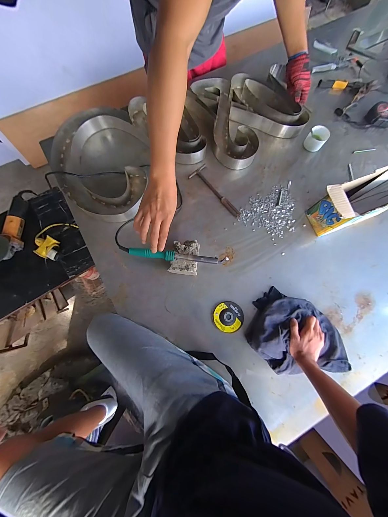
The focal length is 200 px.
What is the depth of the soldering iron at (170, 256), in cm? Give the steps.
Opposite edges: (123, 251), (229, 260)
Physical size parallel to the image plane: about 29.5 cm
Apparent size = sqrt((229 - 123)^2 + (260 - 251)^2) = 106 px
Distance = focal length * physical size / apparent size = 200 * 29.5 / 106 = 55.7 cm
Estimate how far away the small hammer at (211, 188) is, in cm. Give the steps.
Opposite edges: (199, 166), (237, 218)
Physical size parallel to the image plane: about 21.8 cm
Apparent size = sqrt((237 - 199)^2 + (218 - 166)^2) = 64 px
Distance = focal length * physical size / apparent size = 200 * 21.8 / 64 = 68.1 cm
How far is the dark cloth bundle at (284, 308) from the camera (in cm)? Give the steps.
Opposite edges: (270, 287), (349, 371)
Physical size parallel to the image plane: about 32.3 cm
Apparent size = sqrt((349 - 270)^2 + (371 - 287)^2) = 115 px
Distance = focal length * physical size / apparent size = 200 * 32.3 / 115 = 56.2 cm
